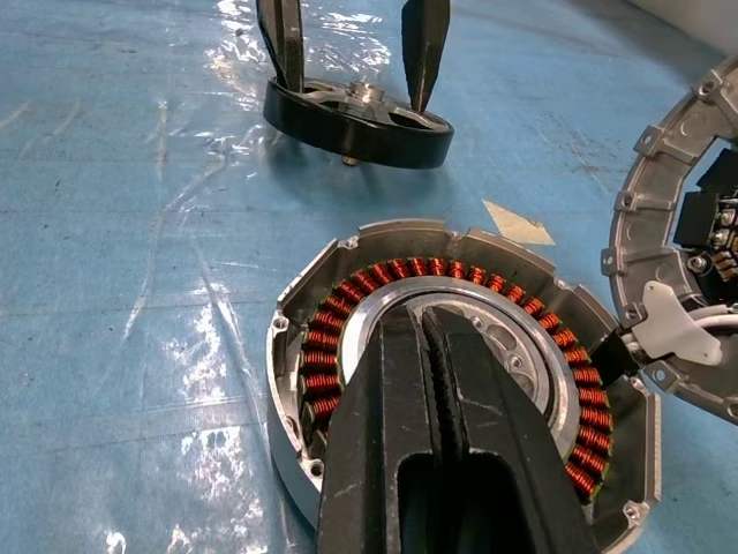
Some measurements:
Out of the spot at pixel (717, 202) and the spot at pixel (467, 417), the one further from the camera is the spot at pixel (717, 202).
In this image, the depth of the spot at pixel (186, 49) is roughly 264 mm.
The actual distance between the spot at pixel (319, 173) and the spot at pixel (186, 49) is close to 133 mm.
Relative to the camera, the spot at pixel (72, 455) sits at a depth of 111 mm.
